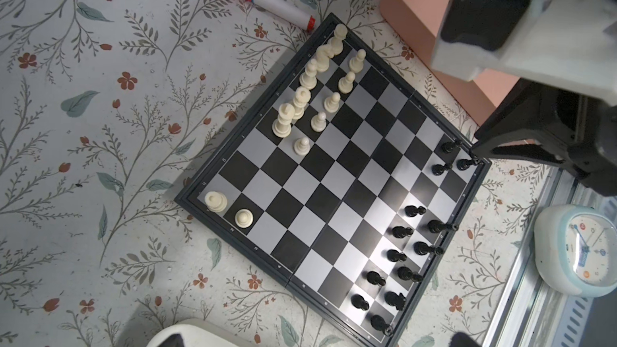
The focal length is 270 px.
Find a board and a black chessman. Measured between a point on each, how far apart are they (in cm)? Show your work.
Board: at (325, 201), depth: about 27.0 cm
Black chessman: at (412, 211), depth: about 28.4 cm
Difference across the image: about 9.4 cm
Depth difference = 28.4 - 27.0 = 1.4 cm
Straight-line distance = sqrt(difference across the image^2 + depth difference^2) = sqrt(9.4^2 + 1.4^2) = 9.5 cm
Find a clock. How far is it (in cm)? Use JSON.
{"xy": [579, 254], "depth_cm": 32.2}
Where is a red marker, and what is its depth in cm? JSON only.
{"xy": [296, 14], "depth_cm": 29.4}
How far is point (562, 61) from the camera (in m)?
0.13
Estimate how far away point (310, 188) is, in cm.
26.8
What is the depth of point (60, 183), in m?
0.24
